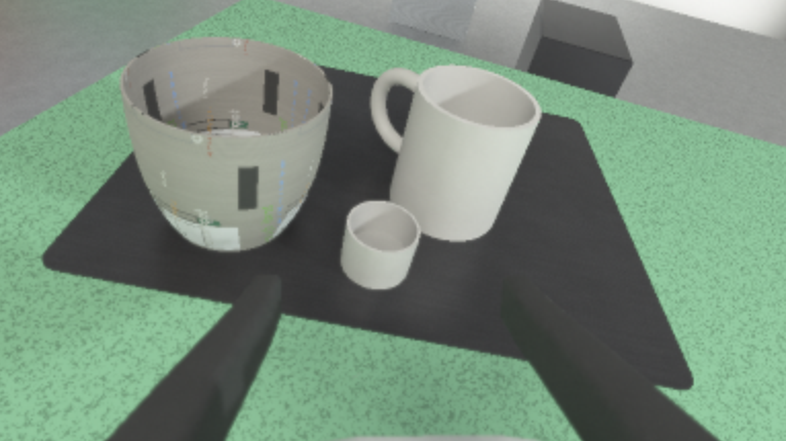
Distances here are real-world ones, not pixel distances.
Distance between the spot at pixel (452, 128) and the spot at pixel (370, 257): 7 cm
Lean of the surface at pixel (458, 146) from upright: 0°
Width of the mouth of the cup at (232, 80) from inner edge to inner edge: 9 cm
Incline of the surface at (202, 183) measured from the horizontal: 86°
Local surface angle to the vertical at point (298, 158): 3°
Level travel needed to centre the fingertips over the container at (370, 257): 7 cm
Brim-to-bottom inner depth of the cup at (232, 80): 7 cm
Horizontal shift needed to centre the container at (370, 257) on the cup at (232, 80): 8 cm
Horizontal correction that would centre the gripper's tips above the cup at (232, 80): 12 cm
